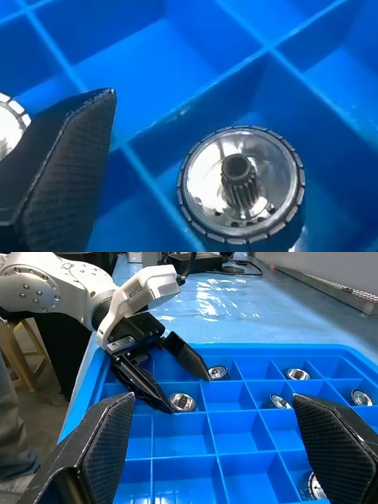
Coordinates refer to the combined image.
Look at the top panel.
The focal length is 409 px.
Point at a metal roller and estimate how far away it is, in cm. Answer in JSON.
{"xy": [239, 194], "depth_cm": 11.0}
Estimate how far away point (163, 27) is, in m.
0.171
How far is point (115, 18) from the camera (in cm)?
15.7
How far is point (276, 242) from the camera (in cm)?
10.9
